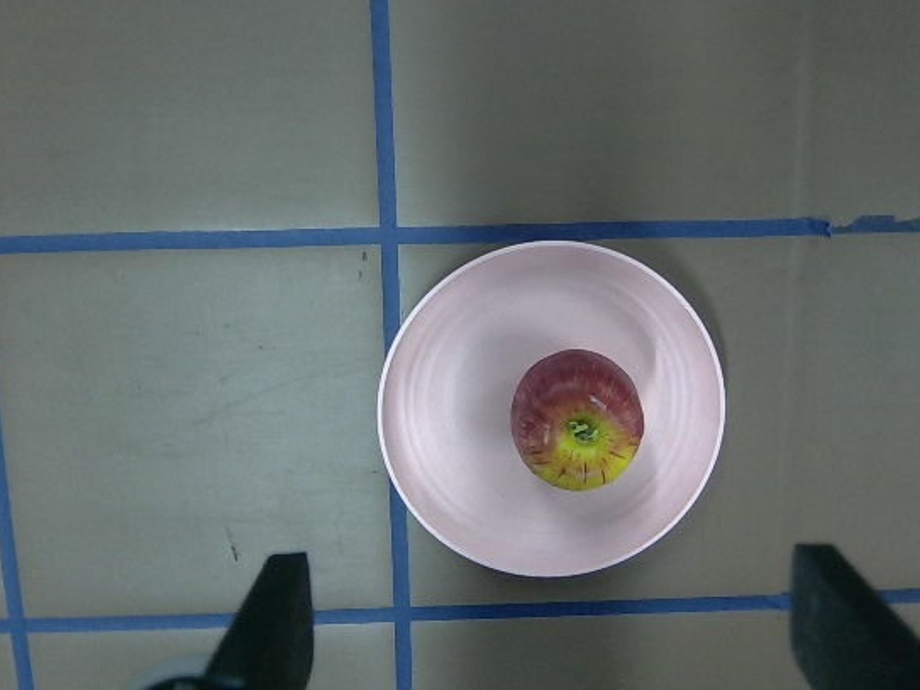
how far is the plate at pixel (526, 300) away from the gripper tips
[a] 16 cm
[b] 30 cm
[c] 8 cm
b
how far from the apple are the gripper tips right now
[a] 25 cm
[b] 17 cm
a
